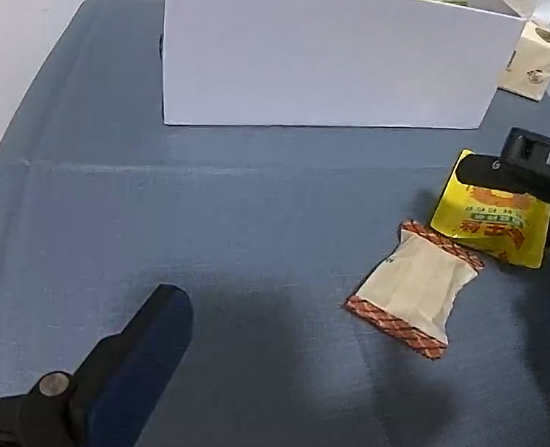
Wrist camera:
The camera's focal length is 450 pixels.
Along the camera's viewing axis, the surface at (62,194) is 276 mm out.
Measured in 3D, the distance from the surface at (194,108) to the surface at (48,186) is 123 mm.
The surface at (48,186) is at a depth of 278 mm.
